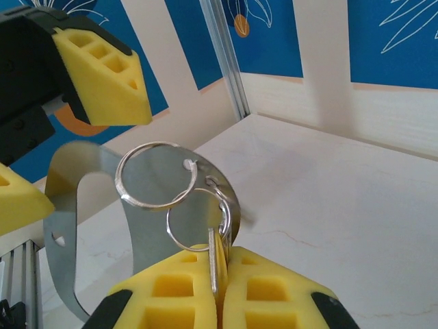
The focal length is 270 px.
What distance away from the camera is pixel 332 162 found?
0.568 m

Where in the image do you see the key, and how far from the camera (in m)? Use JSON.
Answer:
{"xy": [212, 254], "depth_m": 0.073}

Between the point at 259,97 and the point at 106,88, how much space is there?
2.416ft

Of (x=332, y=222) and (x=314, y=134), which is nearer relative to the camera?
(x=332, y=222)

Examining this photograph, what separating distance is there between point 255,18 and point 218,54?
0.579 feet

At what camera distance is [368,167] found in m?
0.523

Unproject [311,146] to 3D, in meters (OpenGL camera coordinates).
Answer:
(0.222, 0.041, -0.635)

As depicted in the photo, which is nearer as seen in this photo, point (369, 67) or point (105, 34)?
point (105, 34)

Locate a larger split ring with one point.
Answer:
(121, 186)

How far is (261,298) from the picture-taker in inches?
2.84

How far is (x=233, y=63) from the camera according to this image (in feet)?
2.729

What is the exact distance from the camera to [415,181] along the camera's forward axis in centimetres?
46.0

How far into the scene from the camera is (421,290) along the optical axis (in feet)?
1.083

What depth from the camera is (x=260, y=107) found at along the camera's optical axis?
0.856 metres

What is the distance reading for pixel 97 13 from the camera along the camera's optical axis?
0.615 metres

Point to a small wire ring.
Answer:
(171, 232)

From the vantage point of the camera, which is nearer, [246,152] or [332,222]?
[332,222]

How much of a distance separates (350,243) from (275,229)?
12.1 centimetres

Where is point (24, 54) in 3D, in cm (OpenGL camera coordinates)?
(-10.4, 6.0, -14.4)

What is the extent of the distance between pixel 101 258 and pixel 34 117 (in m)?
0.467
